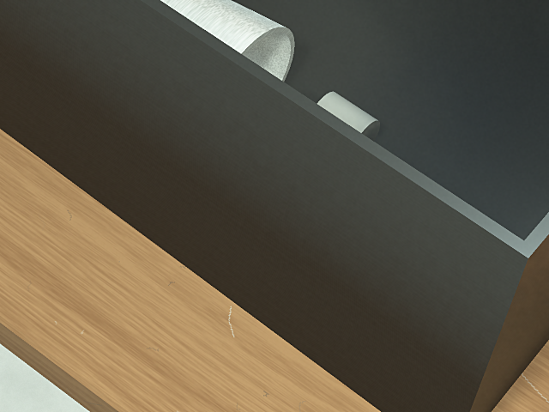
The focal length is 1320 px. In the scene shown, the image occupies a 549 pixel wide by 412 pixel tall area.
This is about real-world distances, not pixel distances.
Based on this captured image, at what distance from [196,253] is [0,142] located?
12.7 centimetres

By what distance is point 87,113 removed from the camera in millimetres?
588

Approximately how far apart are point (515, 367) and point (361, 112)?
151 millimetres

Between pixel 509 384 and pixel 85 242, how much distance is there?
0.209 metres

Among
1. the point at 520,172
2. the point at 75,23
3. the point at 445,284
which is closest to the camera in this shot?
the point at 445,284

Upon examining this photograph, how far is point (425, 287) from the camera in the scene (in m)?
0.492

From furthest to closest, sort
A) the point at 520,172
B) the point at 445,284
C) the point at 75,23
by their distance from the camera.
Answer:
the point at 520,172 → the point at 75,23 → the point at 445,284

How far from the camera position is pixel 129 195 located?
61.6 centimetres

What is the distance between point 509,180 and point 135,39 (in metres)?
0.230

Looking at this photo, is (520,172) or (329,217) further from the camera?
(520,172)

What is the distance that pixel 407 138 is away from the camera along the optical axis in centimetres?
67.1

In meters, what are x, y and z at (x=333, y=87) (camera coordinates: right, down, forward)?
(0.031, -0.061, 0.688)

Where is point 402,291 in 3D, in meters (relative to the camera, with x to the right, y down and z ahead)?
(0.049, 0.033, 0.505)

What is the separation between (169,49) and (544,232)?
0.159 metres

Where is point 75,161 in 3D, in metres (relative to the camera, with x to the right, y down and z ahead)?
(-0.095, -0.021, 0.632)

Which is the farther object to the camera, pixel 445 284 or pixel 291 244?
pixel 291 244

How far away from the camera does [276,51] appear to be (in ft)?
2.173

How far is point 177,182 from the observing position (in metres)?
0.573

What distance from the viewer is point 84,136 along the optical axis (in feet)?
1.989

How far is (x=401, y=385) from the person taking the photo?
1.833ft

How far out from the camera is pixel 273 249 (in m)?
0.554

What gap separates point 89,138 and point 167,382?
0.381ft

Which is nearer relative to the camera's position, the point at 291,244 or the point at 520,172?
the point at 291,244
